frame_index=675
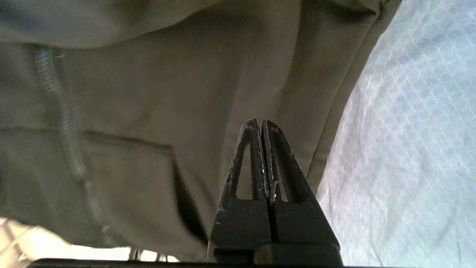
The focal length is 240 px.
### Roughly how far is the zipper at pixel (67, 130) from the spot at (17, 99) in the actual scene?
4.2 cm

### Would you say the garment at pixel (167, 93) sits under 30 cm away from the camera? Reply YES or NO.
YES

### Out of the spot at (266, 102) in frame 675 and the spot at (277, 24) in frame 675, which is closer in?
The spot at (277, 24) in frame 675

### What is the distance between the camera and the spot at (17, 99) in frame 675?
19.0 cm

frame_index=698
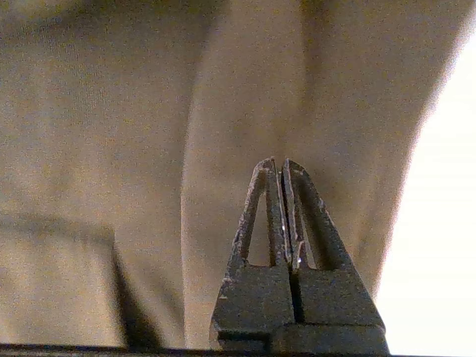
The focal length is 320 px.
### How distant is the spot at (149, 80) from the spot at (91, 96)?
3.6 cm

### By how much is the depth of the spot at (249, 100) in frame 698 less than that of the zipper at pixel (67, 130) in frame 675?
5.0 cm

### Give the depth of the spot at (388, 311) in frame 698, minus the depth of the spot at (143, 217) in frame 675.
-6.3 cm

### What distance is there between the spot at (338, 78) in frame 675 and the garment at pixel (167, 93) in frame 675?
11.8 cm

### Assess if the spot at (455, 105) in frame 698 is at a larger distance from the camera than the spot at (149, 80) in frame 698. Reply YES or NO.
NO

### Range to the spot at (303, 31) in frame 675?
14.4 cm

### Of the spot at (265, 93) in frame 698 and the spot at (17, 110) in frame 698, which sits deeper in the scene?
The spot at (17, 110) in frame 698

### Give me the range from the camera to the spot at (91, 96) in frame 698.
17.5 cm

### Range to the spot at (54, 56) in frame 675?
17.2 cm

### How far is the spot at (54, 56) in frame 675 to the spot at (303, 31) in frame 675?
17.5 cm

